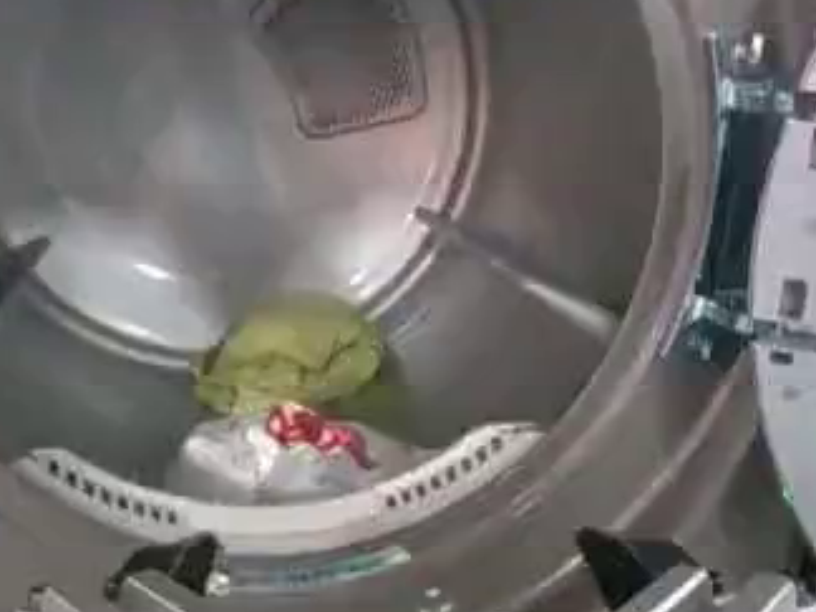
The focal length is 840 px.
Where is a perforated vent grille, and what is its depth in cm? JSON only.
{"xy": [341, 41], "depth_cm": 12.7}
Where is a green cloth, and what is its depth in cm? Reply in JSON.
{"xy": [303, 351], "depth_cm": 11.7}
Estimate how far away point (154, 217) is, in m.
0.131
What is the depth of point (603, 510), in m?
0.063
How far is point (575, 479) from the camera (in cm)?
6.3
